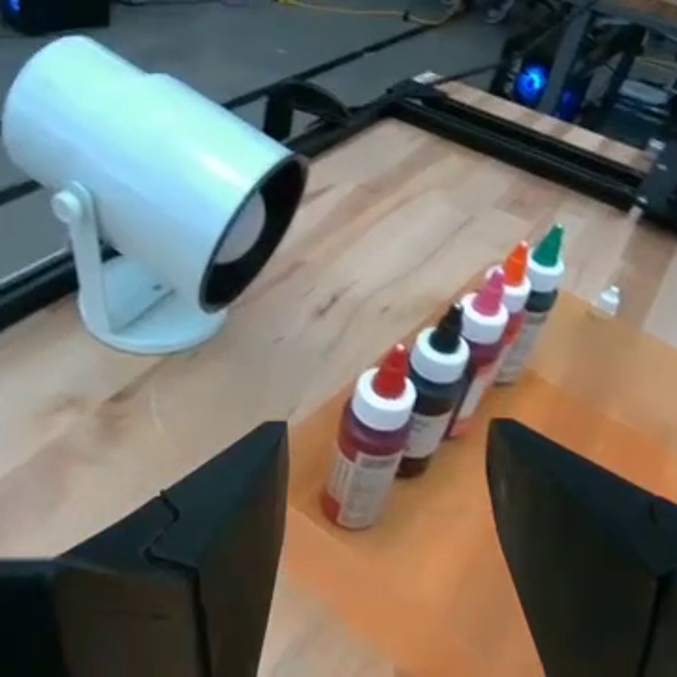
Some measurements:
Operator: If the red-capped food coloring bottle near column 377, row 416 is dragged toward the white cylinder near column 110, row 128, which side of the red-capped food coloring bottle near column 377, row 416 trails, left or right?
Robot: right
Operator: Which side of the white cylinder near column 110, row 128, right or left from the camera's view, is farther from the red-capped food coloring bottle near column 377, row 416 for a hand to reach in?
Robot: left
